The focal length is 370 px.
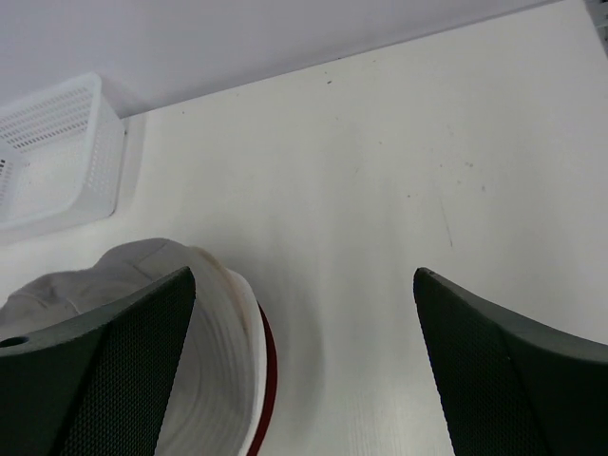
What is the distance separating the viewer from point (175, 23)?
0.538 metres

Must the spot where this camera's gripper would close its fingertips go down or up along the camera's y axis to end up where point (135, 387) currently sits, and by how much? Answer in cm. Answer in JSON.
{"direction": "down", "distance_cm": 2.5}

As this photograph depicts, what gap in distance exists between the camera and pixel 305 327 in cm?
46.0

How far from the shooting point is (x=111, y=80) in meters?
0.639

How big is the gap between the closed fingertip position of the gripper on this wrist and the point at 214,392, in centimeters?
19.5

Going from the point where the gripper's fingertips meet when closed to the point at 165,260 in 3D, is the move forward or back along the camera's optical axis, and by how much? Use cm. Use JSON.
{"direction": "forward", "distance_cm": 16.7}

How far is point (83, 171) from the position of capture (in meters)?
0.546

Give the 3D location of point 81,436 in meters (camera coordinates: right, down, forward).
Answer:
(-0.048, 0.043, 0.077)

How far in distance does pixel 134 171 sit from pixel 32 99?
8.93 inches

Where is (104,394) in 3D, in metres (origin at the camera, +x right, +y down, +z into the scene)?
(-0.047, 0.038, 0.084)

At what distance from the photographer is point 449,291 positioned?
11.5 cm

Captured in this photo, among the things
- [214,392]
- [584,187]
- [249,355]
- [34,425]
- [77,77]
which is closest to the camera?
[34,425]

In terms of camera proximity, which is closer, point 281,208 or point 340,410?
point 340,410

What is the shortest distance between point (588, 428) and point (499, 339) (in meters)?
0.025

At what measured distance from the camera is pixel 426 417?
384mm

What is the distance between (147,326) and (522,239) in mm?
420

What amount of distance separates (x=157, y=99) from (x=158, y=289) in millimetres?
670

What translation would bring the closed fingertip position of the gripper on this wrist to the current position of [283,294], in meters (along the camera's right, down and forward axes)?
(-0.031, 0.066, 0.336)

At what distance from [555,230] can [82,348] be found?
45.9 centimetres

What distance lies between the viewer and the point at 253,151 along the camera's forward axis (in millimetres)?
586

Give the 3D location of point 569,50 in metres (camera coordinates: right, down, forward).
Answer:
(0.337, -0.232, 0.473)

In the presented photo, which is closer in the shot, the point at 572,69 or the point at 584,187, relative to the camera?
the point at 584,187

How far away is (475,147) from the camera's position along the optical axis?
1.538 feet

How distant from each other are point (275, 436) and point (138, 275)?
259mm

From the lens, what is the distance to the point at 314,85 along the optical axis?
0.592m

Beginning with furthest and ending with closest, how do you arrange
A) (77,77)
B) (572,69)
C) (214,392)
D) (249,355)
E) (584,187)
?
(77,77) > (572,69) > (584,187) > (249,355) > (214,392)
